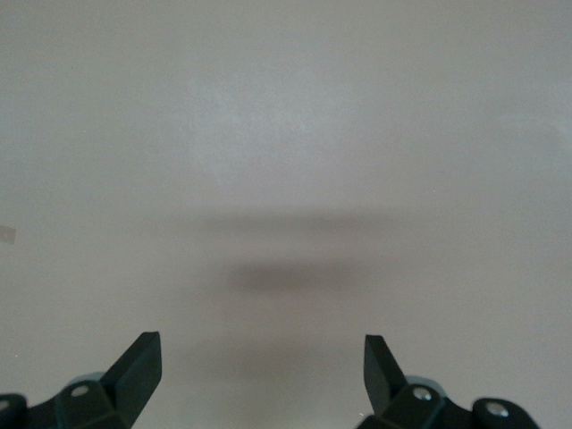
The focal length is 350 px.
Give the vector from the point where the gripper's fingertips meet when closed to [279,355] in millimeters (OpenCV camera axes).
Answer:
(-4, 165, 392)

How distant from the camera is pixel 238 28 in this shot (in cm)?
48.1

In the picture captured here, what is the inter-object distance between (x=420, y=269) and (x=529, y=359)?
0.830 ft

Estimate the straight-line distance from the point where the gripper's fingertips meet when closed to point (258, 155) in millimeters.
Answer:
376

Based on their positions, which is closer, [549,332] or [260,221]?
[260,221]

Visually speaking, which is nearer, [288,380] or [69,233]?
[69,233]

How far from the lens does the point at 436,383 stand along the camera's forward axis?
1.885ft

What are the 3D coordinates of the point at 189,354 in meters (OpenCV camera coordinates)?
(-0.158, 0.221, 0.548)

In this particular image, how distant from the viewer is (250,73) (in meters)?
0.49

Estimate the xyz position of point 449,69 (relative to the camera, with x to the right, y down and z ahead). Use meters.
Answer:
(0.235, -0.214, 0.501)

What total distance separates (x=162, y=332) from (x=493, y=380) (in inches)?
21.81

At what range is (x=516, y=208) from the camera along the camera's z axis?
0.54 m

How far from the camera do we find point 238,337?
1.798 feet

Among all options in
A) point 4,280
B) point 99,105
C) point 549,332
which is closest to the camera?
point 99,105

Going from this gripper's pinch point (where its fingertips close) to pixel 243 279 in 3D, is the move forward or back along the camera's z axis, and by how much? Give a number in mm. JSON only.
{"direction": "forward", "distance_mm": 371}

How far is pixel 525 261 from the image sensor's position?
549mm

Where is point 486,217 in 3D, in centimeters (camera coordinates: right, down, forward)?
(31.0, 0.3, 53.6)

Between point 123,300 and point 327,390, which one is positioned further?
point 327,390

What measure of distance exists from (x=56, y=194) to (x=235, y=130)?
0.916 feet

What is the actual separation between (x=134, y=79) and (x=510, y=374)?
75.6 centimetres

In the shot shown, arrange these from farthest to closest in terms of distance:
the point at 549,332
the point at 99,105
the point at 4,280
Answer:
the point at 549,332, the point at 4,280, the point at 99,105

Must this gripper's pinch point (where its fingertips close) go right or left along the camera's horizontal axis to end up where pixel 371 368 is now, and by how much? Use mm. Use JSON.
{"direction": "right", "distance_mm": 43}

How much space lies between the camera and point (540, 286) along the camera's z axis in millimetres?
556

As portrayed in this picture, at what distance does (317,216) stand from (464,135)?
252 mm

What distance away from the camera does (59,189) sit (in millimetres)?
503

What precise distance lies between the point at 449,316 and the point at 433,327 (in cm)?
3.1

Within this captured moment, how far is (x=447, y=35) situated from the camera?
494 mm
